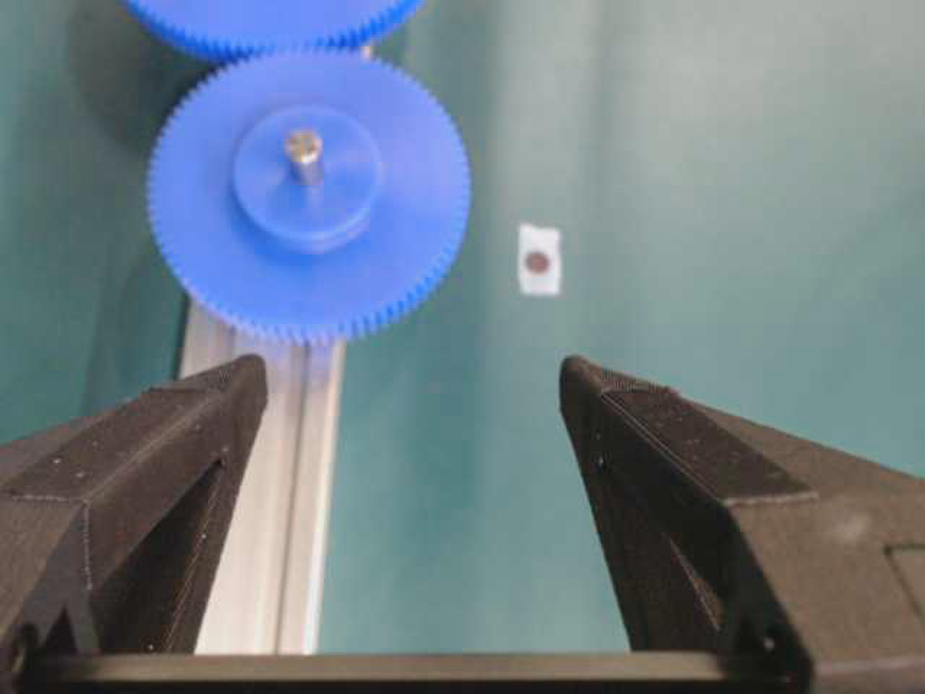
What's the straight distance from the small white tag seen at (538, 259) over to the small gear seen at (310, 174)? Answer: around 127 millimeters
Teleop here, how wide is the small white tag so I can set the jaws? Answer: around 20 millimeters
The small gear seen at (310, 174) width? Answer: around 128 millimeters
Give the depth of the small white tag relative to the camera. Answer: around 430 millimeters
